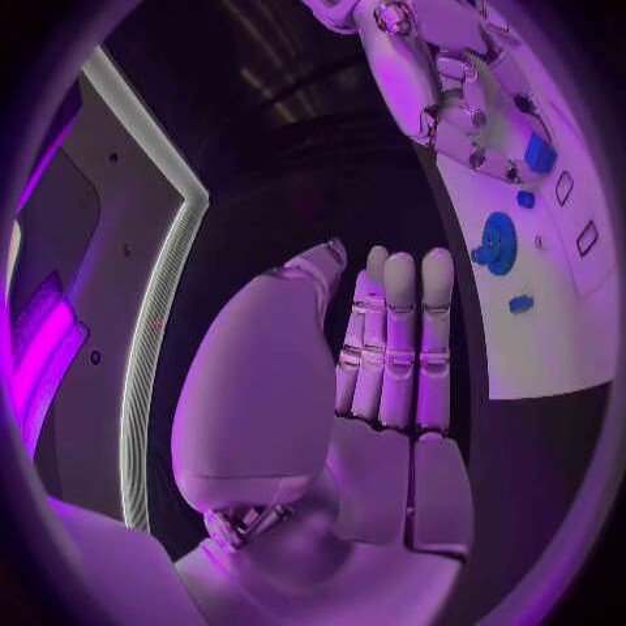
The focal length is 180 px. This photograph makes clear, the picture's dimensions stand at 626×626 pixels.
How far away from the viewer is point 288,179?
97.6 centimetres

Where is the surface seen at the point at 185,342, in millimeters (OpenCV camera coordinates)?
(-701, 124, 799)

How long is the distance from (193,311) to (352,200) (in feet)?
3.135

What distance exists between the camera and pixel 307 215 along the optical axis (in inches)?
31.75

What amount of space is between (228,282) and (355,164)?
85.0cm

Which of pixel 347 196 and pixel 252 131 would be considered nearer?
pixel 347 196

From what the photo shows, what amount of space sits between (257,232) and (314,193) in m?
0.348

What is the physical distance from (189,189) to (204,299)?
97.7 cm

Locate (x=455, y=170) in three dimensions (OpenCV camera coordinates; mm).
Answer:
(245, -201, 210)

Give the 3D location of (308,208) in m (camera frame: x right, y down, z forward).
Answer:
(-0.035, -0.423, 0.824)

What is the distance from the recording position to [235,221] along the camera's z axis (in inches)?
39.77

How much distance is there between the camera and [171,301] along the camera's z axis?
3.127 feet

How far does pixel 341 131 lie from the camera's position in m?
0.988

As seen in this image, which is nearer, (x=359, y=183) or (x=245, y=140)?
(x=359, y=183)

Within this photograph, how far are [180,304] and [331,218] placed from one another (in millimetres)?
982

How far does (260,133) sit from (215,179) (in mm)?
554

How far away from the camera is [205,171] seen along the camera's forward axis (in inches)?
47.97

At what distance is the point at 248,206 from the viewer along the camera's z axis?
1.018 metres

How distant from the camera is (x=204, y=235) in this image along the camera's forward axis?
3.626 feet

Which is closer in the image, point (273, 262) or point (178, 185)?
point (273, 262)

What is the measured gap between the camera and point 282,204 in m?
0.905
